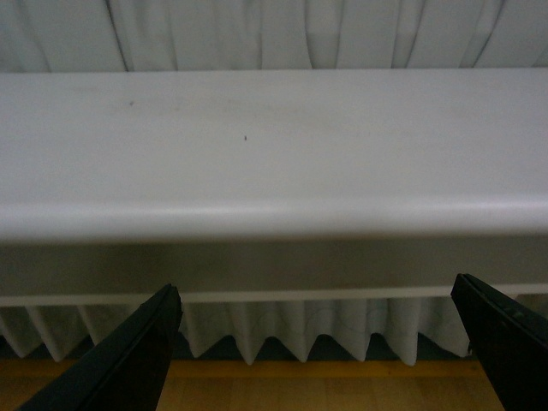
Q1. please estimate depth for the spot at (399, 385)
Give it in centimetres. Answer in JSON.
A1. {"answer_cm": 82.6}

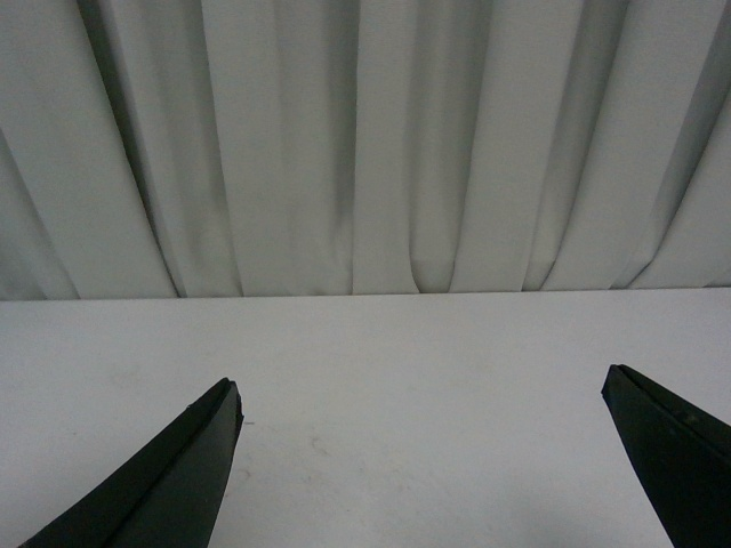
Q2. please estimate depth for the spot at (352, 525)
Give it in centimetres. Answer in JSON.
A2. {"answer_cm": 34.3}

